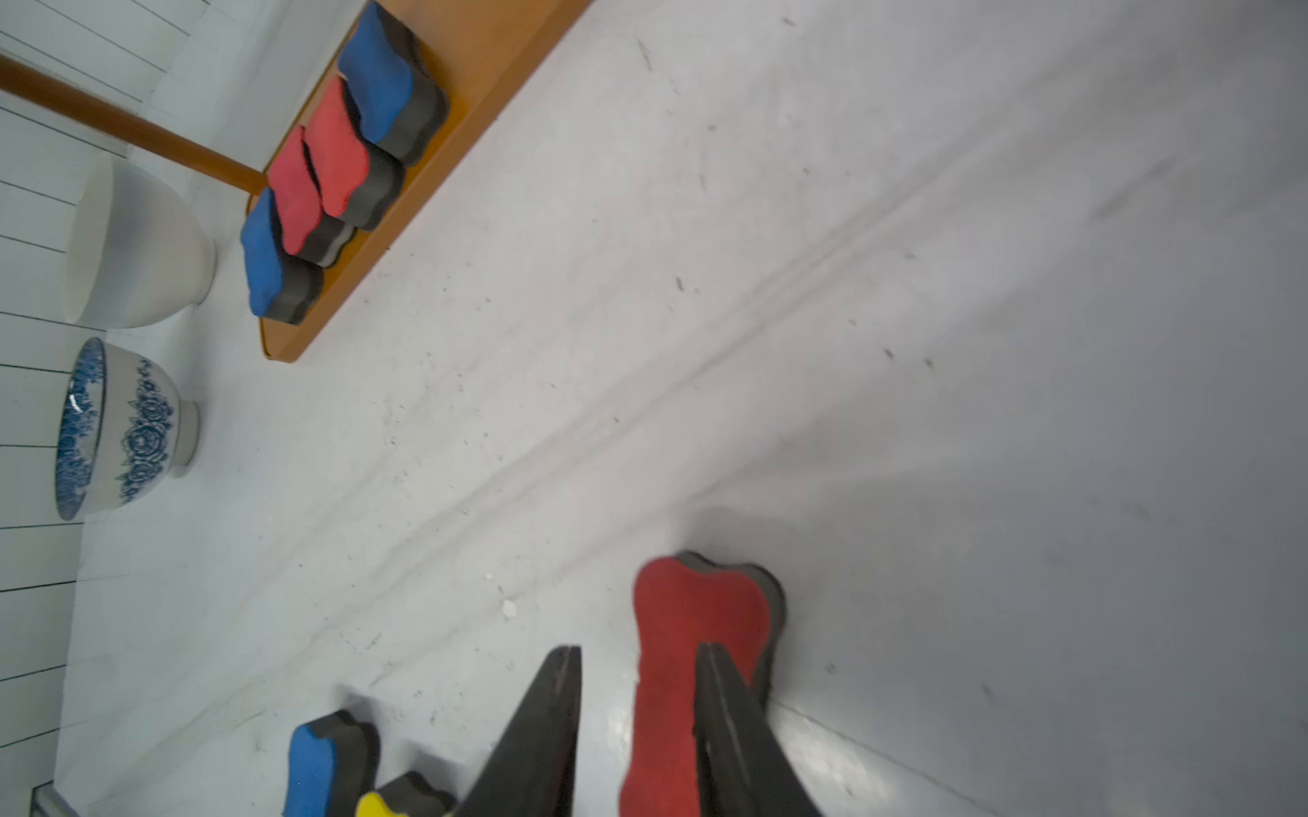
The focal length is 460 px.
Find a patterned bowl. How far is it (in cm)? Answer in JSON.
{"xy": [129, 429], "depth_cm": 30.2}
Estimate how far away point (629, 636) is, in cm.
14.6
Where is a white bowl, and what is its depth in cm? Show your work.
Location: (138, 267)
Edges: (125, 326), (158, 180)
Size in the image = √((158 − 125)² + (326 − 180)²) = 150 px
Real size ≈ 10.4 cm
Distance from the camera = focal length × real size ÷ size in the image = 460 × 10.4 ÷ 150 = 31.9 cm
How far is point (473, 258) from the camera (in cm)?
20.4
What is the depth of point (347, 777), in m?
0.189
